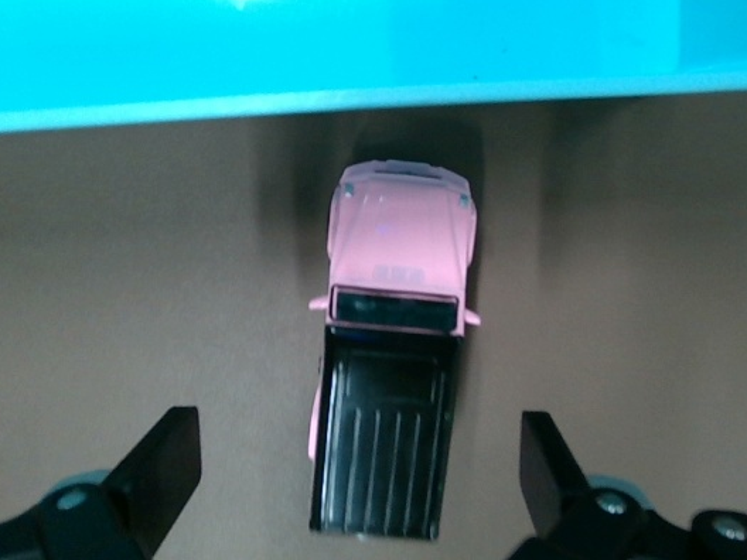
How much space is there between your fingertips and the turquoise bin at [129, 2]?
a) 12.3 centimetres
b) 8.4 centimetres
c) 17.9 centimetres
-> c)
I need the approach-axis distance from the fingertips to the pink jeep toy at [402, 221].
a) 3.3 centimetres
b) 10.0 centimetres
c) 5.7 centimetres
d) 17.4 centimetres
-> a)
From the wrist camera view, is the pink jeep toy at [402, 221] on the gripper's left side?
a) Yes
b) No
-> b)
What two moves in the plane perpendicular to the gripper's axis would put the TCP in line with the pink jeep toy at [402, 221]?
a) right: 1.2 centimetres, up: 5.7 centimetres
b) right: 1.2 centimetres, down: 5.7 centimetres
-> a)
